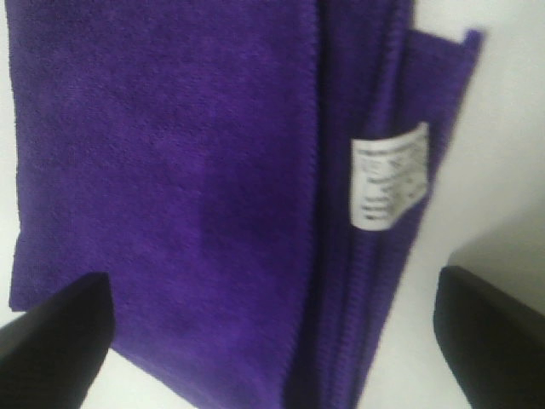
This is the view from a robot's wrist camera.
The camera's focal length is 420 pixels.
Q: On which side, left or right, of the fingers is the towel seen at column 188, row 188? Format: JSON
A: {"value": "left"}
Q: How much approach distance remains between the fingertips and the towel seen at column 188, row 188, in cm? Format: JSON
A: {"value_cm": 2.9}
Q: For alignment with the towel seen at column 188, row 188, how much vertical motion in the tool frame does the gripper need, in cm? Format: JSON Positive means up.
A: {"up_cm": 2.3}
